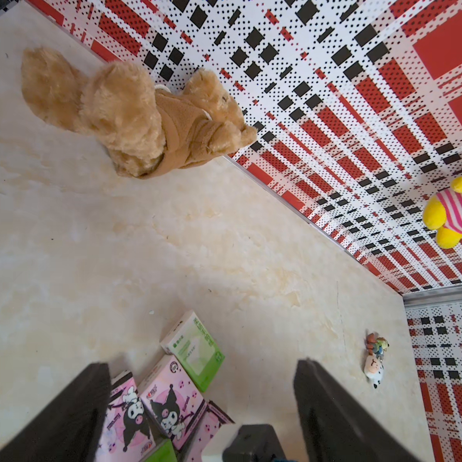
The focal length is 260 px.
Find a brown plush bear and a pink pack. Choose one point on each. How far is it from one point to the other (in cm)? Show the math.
Brown plush bear: pixel (160, 132), depth ≈ 28.9 cm
Pink pack: pixel (173, 400), depth ≈ 28.5 cm
Difference in the image plane ≈ 27.8 cm
Depth difference = 28.9 - 28.5 = 0.4 cm
Distance = sqrt(difference in the image plane^2 + depth difference^2) = sqrt(27.8^2 + 0.4^2) = 27.8 cm
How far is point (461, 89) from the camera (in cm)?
38.3
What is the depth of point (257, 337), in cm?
42.1
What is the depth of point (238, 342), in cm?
39.6
